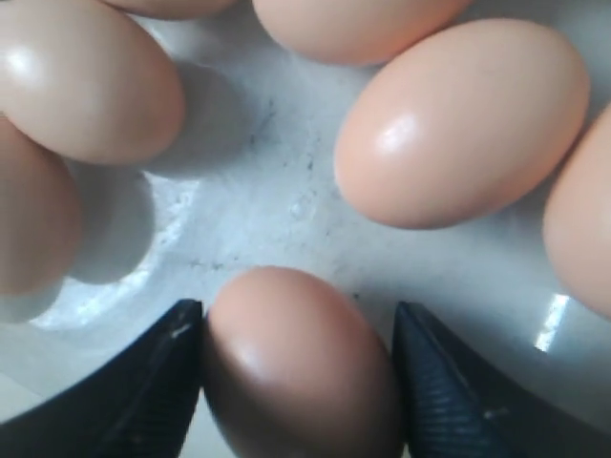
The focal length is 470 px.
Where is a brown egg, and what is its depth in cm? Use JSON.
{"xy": [461, 126], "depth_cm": 9.2}
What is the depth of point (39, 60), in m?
0.11
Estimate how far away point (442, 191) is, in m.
0.10
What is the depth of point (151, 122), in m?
0.12
